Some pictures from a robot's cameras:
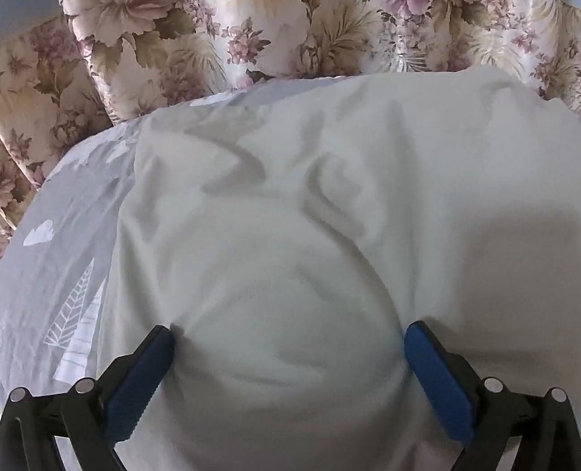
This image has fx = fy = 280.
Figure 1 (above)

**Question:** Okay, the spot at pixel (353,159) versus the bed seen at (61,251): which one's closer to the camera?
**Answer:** spot at pixel (353,159)

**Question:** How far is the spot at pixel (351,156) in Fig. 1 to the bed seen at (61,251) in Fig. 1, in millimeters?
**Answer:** 254

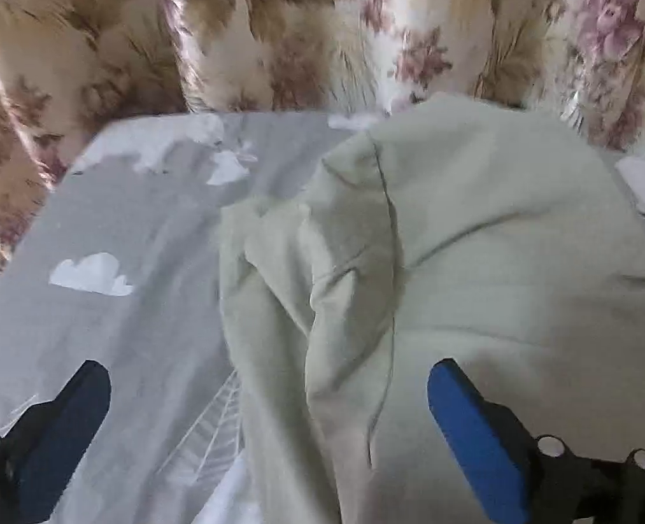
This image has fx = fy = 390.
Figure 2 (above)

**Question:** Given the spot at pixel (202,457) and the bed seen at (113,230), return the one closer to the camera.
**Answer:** spot at pixel (202,457)

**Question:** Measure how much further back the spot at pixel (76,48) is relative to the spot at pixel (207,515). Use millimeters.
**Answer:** 163

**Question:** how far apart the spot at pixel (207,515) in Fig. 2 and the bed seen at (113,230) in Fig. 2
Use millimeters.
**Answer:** 221

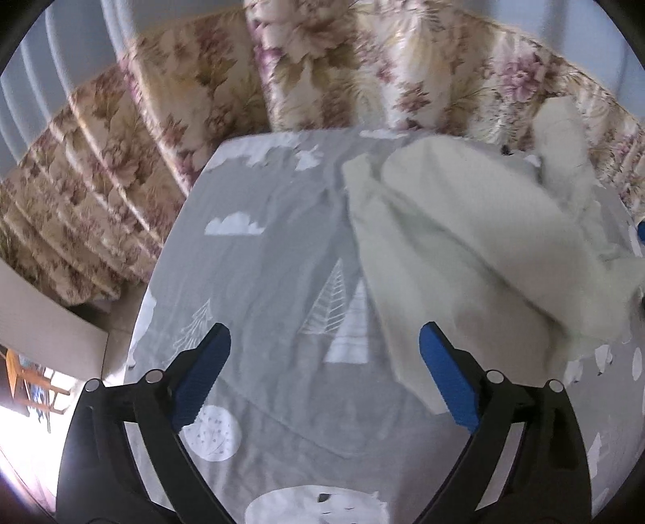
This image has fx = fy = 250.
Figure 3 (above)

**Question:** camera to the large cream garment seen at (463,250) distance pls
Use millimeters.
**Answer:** 238

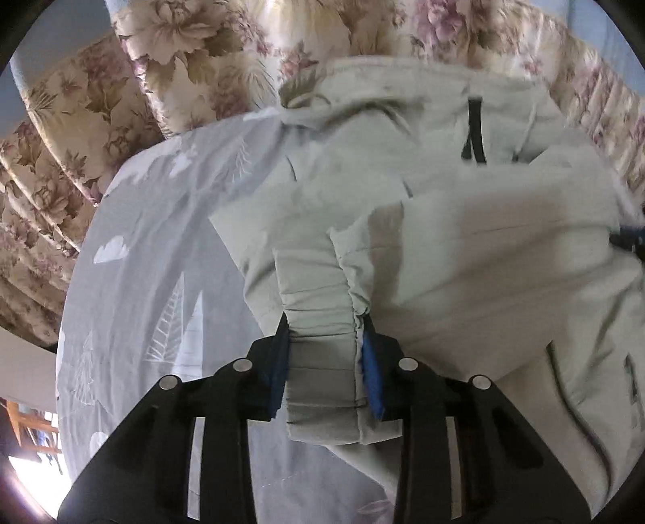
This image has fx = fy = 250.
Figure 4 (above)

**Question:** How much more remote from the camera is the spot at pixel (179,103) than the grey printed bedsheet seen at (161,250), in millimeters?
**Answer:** 84

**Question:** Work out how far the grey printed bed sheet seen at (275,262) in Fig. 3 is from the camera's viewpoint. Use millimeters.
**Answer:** 250

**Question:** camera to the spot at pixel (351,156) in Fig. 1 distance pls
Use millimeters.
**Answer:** 141

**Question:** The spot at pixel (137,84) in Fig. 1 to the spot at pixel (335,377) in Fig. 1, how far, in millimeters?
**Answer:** 444

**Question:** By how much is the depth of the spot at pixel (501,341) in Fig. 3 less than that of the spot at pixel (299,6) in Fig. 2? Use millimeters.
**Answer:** 185

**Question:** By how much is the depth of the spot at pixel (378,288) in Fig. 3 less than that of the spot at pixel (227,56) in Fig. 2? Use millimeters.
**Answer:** 117

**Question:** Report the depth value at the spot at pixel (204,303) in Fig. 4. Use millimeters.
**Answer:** 170

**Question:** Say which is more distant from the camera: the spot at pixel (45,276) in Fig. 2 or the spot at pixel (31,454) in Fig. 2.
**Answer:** spot at pixel (45,276) in Fig. 2

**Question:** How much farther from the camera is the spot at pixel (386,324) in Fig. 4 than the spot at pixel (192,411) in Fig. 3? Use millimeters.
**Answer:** 42

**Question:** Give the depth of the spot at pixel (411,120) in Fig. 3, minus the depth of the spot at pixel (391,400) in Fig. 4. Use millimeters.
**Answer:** 297

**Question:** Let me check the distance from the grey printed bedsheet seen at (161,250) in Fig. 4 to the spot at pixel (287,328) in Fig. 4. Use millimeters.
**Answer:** 171

